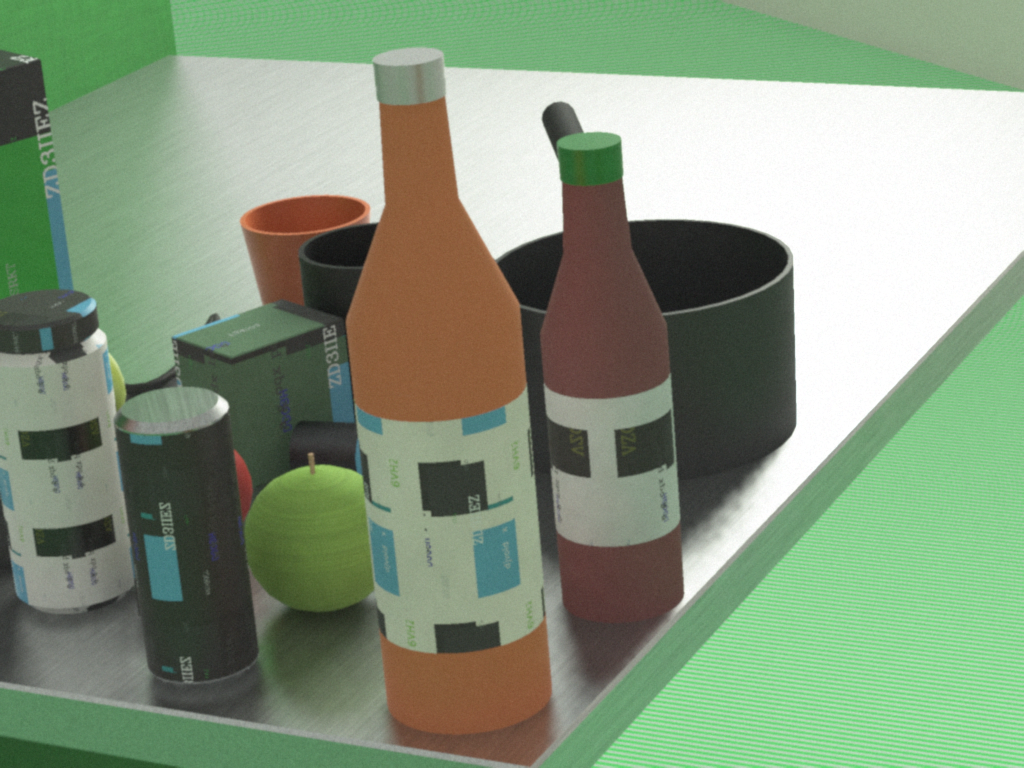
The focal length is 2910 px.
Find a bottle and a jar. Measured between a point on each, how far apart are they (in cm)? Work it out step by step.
Bottle: pixel (444, 436), depth ≈ 124.8 cm
Jar: pixel (60, 455), depth ≈ 141.9 cm
Gap in the image plane ≈ 19.2 cm
Depth gap = 141.9 − 124.8 = 17.1 cm
Distance = √(gap in the image plane² + depth gap²) = √(19.2² + 17.1²) = 25.7 cm
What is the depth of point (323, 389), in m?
1.608
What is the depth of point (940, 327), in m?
1.741
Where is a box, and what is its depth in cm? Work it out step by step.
Position in the image: (270, 377)
Edge pixels: (246, 311), (290, 439)
Size in pixels = √((290 − 246)² + (439 − 311)²) = 135 px
Real size ≈ 7.9 cm
Depth = focal length × real size / size in pixels = 2910 × 7.9 / 135 = 170.3 cm
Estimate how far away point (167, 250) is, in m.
2.013
